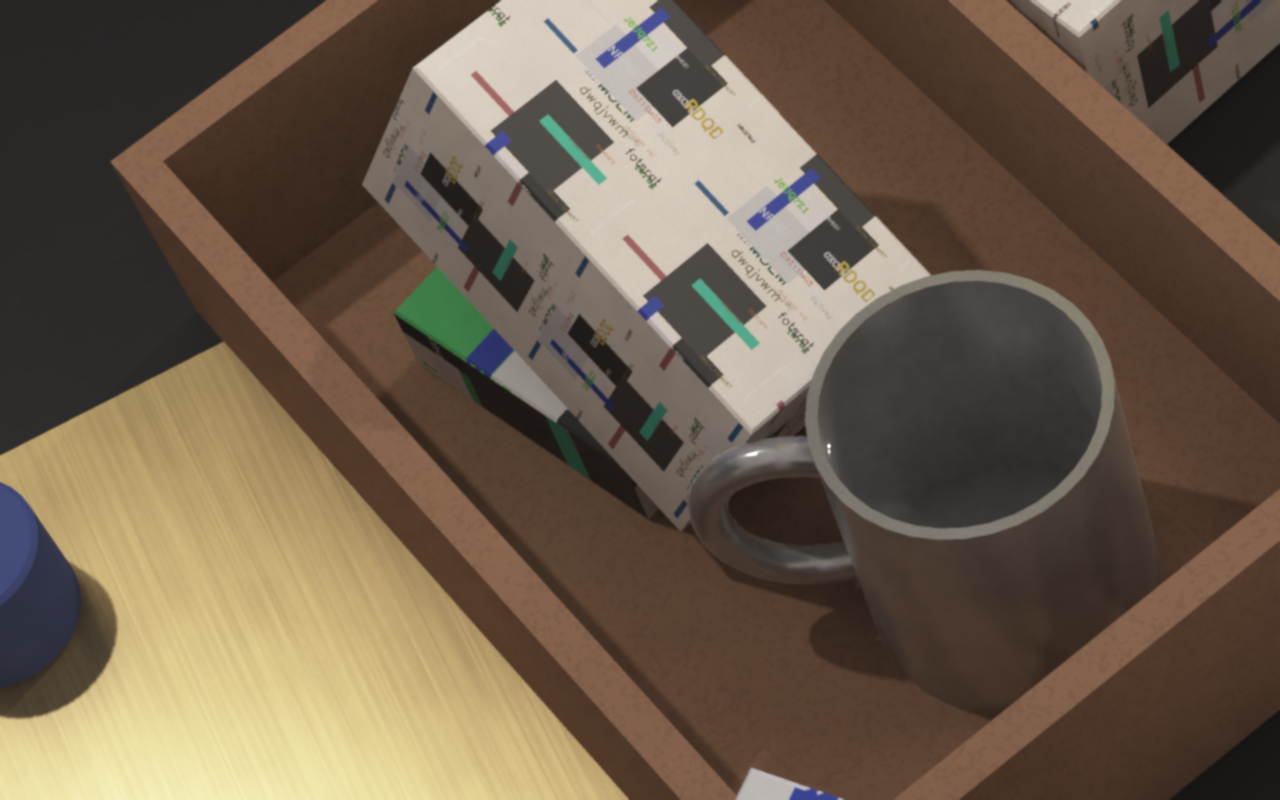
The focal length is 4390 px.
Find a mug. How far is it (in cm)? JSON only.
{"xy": [960, 450], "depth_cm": 112.5}
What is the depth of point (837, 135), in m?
1.202
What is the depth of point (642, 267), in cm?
107.0
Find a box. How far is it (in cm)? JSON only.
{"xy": [633, 226], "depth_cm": 107.3}
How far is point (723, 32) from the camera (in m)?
1.229
